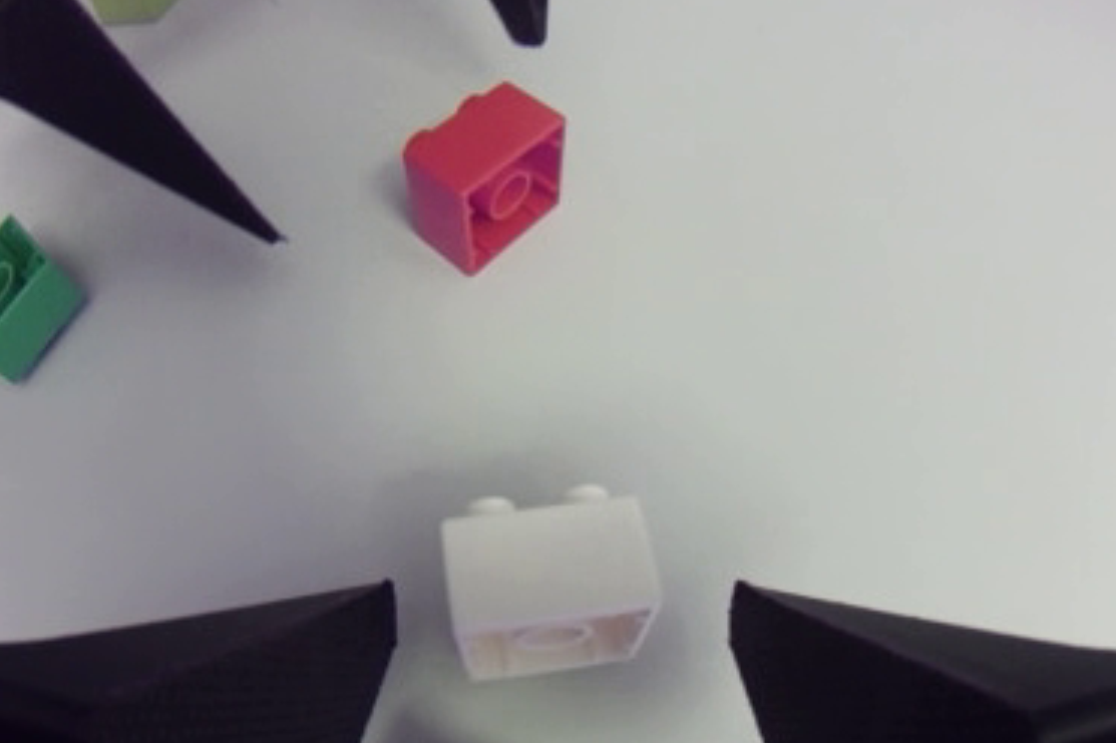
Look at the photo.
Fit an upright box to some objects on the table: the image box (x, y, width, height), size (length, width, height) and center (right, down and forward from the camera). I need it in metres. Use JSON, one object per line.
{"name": "white toy brick", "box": [442, 484, 217, 196], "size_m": [0.030, 0.027, 0.038], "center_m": [-0.002, 0.038, 0.113]}
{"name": "red toy brick", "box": [403, 81, 163, 193], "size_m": [0.034, 0.024, 0.030], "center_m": [-0.017, -0.041, 0.152]}

